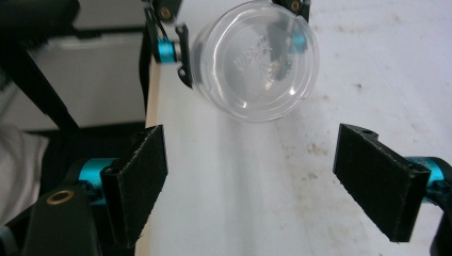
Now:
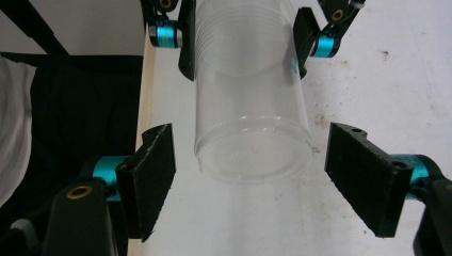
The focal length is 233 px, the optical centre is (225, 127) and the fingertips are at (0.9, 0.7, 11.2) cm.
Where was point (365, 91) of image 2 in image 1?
[348, 119]
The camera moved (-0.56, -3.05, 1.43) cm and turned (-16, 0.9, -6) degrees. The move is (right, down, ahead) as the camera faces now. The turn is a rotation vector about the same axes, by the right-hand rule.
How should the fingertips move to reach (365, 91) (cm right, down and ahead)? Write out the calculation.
Same point in image 1: (348, 119)
Lens distortion: small
Corrected for the turn = (348, 119) rotated by (16, -0.9, 6) degrees = (352, 65)
Disparity in y = 65 - 91 = -26 px
Pixels from centre = 65 - 127 = -62 px
Depth = (focal length × move down - pixels from centre × move ahead) / disparity = (233 × (-3.05) - (-62) × 1.43) / (-26) = (-710.65 - (-88.66)) / (-26) = -621.99 / (-26) = 23.9 cm
Right of the camera = (x - centre x) × depth / focal length = (365 - 225) × 23.9 / 233 = 14.4 cm
Down from the camera = (y - centre y) × depth / focal length = (91 - 127) × 23.9 / 233 = -3.7 cm
Offset = (right, down, depth) - fingertips = (14.4, -3.7, 23.9) - (0.9, 0.7, 11.2) = (13.5, -4.4, 12.7) cm
If I closed now, would that point be between the fingertips? no
